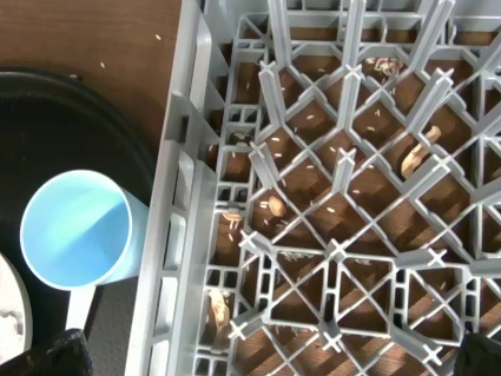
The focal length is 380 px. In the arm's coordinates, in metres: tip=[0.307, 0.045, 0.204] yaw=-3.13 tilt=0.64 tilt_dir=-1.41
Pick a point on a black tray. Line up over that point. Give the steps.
Black tray: at (2, 127)
Where the gripper would land: (297, 309)
Error right in the image ≈ -0.277 m
Error up in the image ≈ 0.163 m
Image right, in the arm's axes = (cos(yaw), sin(yaw)) = (cos(-3.13), sin(-3.13)) = (-1.000, -0.012)
Image up, in the arm's axes = (-sin(yaw), cos(yaw)) = (0.012, -1.000)
Move = error right × image right + error up × image up = -0.277 × (-1.000, -0.012) + 0.163 × (0.012, -1.000) = (0.279, -0.160) m
Goal = tip + move = (0.307, 0.045) + (0.279, -0.160) = (0.586, -0.115) m
Length of the move = √(0.279² + (-0.160)²) = 0.322 m
Already lined up (within 0.02 m)? 0.322 ≥ 0.02, so no
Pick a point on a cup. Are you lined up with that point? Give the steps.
Cup: at (84, 217)
Where the gripper would land: (297, 309)
Error right in the image ≈ -0.162 m
Error up in the image ≈ 0.068 m
Image right, in the arm's axes = (cos(yaw), sin(yaw)) = (cos(-3.13), sin(-3.13)) = (-1.000, -0.012)
Image up, in the arm's axes = (-sin(yaw), cos(yaw)) = (0.012, -1.000)
Move = error right × image right + error up × image up = -0.162 × (-1.000, -0.012) + 0.068 × (0.012, -1.000) = (0.163, -0.066) m
Goal = tip + move = (0.307, 0.045) + (0.163, -0.066) = (0.470, -0.021) m
Length of the move = √(0.163² + (-0.066)²) = 0.176 m
Lined up (within 0.02 m)? 0.176 ≥ 0.02, so no
